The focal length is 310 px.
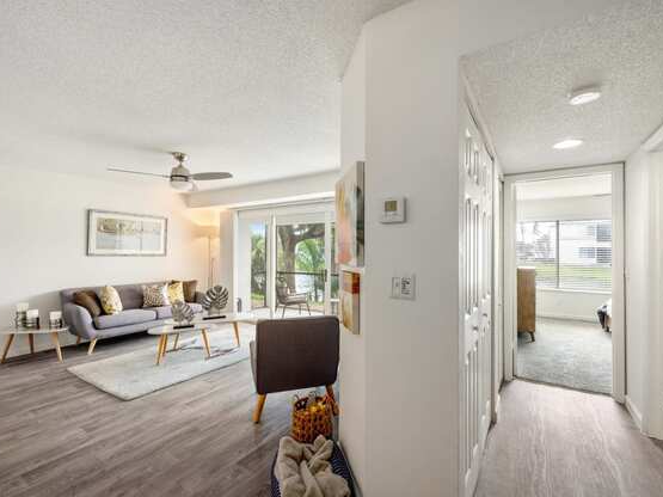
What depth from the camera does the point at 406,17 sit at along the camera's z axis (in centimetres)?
142

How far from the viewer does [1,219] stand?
437 centimetres

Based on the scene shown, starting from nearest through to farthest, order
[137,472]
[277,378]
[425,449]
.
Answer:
[425,449], [137,472], [277,378]

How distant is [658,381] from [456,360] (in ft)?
6.69

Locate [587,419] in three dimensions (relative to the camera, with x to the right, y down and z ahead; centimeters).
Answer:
(203, 136, 236)

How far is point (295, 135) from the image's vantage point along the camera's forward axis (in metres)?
3.18

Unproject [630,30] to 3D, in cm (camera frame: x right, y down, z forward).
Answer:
(113, -82, 111)

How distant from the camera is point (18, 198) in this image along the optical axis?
4520 millimetres

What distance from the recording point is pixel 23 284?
4549 millimetres

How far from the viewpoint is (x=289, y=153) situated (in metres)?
3.79

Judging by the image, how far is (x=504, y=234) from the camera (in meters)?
3.25

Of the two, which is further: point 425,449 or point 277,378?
point 277,378

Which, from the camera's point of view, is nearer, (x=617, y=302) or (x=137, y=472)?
(x=137, y=472)

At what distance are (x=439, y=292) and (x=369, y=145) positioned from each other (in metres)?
0.77

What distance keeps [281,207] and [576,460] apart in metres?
5.30

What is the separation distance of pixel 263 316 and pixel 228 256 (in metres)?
1.46

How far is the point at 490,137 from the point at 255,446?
273 centimetres

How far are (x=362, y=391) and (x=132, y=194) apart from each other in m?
5.73

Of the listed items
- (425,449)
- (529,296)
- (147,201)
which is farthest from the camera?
(147,201)

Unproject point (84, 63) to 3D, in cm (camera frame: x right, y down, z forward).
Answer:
(-150, -113, 202)

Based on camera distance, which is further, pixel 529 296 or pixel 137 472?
pixel 529 296

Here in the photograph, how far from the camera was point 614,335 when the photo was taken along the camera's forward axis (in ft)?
8.68

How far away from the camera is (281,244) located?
6107mm
